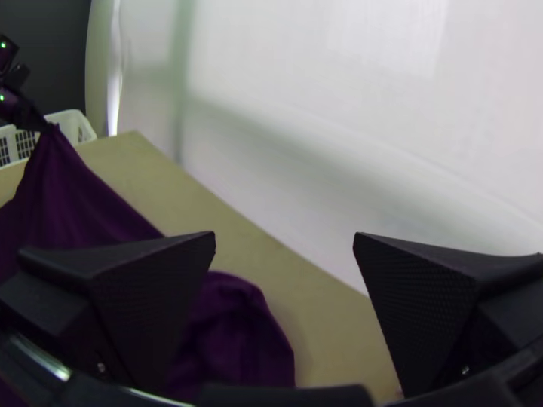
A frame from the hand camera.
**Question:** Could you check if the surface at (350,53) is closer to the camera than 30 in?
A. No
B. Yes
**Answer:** B

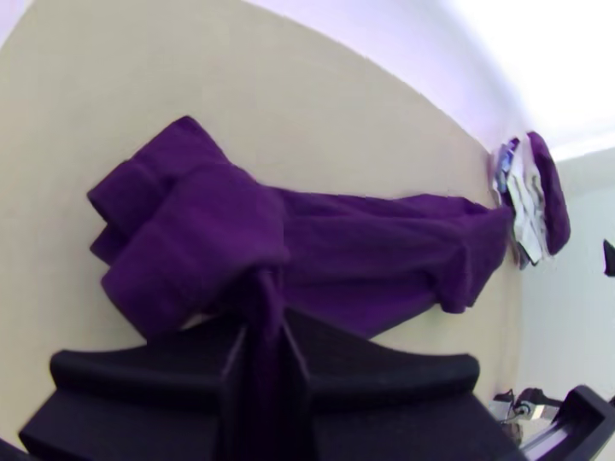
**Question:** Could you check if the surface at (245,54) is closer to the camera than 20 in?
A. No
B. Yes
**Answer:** B

